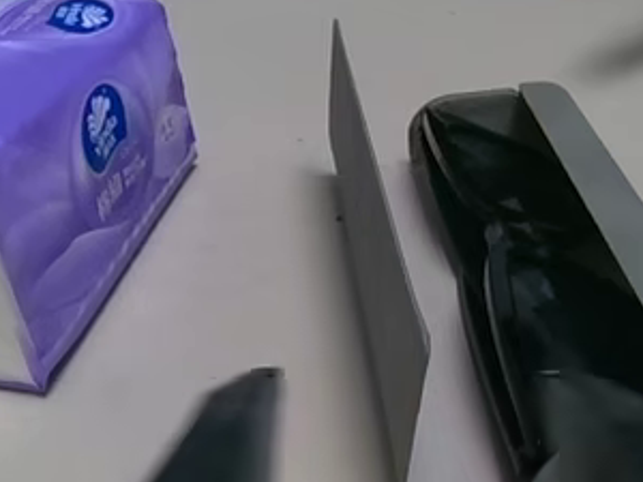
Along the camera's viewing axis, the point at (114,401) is 219 mm out.
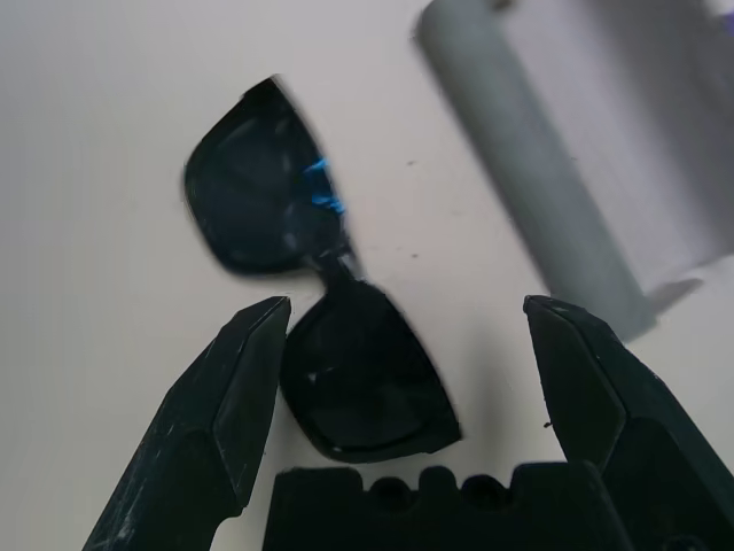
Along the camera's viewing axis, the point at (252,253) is 163 mm out.
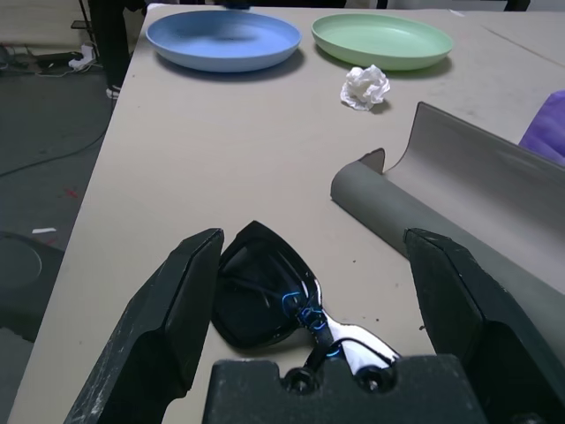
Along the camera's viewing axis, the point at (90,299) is 176 mm out.
